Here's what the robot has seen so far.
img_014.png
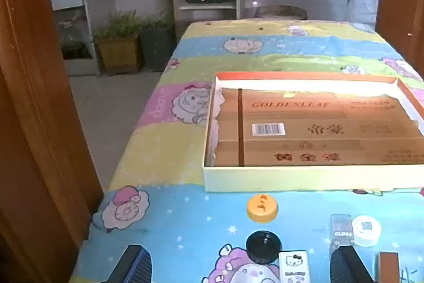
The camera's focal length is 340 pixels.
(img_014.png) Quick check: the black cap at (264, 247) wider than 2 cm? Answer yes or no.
Yes.
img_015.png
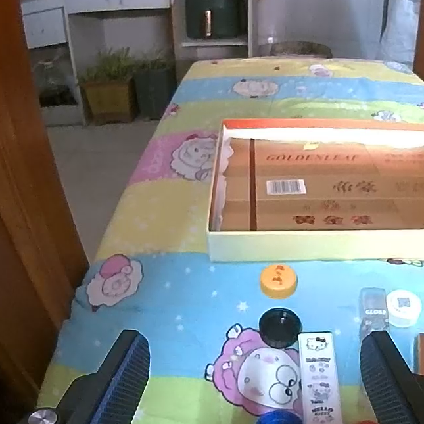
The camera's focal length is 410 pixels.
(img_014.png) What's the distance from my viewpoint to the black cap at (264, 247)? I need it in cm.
29.3
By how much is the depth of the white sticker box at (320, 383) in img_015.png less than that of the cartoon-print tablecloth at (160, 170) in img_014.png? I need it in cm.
13.4
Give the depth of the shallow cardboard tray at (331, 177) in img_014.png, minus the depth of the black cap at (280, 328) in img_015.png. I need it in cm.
5.9
